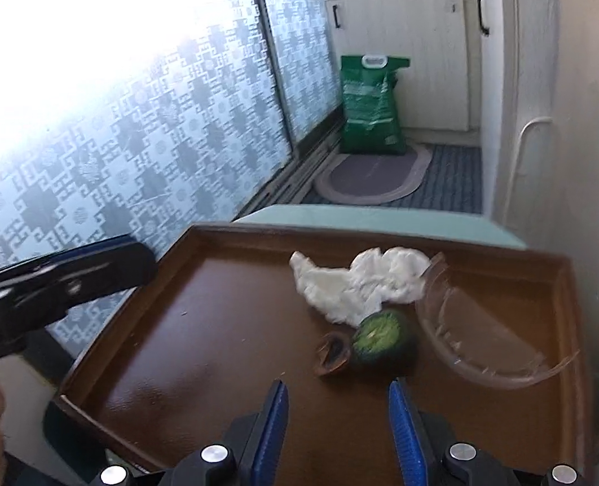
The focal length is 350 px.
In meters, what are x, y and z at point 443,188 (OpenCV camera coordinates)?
(0.464, -0.191, 1.065)

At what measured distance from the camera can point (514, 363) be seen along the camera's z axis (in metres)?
0.131

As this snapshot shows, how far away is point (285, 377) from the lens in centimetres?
16.2

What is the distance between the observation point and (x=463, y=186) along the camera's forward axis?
105.3 centimetres

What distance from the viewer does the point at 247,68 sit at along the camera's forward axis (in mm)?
858

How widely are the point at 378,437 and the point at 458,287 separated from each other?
0.312 ft

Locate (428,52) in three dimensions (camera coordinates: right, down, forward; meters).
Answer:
(0.461, -0.756, 1.127)

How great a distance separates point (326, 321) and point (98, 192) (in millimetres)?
521

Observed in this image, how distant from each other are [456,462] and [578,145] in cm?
35.1

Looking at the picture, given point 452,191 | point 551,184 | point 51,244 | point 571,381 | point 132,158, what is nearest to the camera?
point 571,381

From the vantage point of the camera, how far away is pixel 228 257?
252 millimetres

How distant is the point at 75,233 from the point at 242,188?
0.493 metres

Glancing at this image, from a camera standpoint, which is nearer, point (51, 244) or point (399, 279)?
point (399, 279)

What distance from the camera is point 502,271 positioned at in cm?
17.7

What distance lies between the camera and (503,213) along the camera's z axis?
0.523 metres

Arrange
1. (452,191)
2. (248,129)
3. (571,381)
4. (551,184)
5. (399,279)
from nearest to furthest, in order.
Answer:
(571,381) → (399,279) → (551,184) → (248,129) → (452,191)

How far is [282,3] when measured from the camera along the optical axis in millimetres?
987

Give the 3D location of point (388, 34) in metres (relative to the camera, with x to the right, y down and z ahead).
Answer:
(0.313, -0.831, 1.144)

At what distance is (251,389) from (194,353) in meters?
0.046

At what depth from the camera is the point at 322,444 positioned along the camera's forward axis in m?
0.130

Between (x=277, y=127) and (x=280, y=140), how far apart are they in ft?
0.146

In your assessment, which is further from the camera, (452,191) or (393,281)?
(452,191)

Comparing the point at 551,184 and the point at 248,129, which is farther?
the point at 248,129
